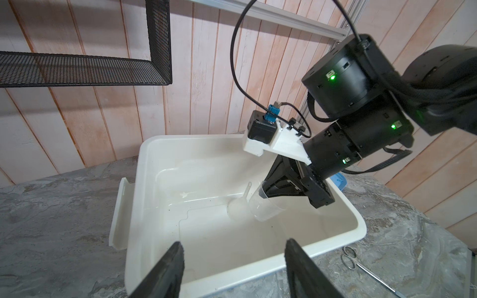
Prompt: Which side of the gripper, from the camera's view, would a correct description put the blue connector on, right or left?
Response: Right

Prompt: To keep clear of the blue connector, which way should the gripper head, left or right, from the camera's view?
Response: Left

